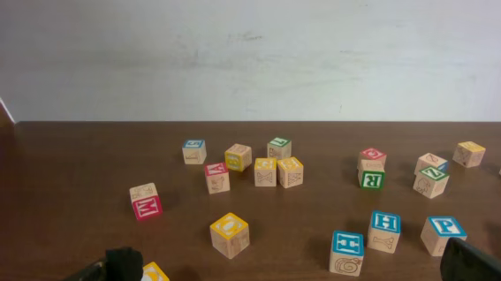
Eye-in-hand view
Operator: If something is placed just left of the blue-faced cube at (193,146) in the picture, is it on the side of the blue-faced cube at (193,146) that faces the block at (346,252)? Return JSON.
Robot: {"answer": "no"}
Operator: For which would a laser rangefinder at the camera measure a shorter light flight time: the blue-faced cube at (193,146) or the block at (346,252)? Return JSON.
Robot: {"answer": "the block"}
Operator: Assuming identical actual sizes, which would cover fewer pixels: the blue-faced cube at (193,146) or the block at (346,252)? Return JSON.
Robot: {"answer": "the blue-faced cube"}
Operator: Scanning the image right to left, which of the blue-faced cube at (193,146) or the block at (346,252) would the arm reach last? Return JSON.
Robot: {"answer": "the blue-faced cube"}
